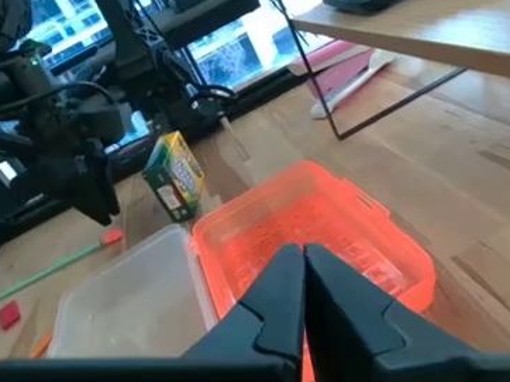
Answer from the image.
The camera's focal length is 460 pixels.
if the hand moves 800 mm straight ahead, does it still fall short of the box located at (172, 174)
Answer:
nope
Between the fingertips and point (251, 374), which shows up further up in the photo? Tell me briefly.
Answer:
In the photo, the fingertips appear further up.
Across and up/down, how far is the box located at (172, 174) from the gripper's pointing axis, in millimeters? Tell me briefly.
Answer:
Go 113 mm left and 113 mm down.
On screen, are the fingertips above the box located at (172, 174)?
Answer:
Nope.
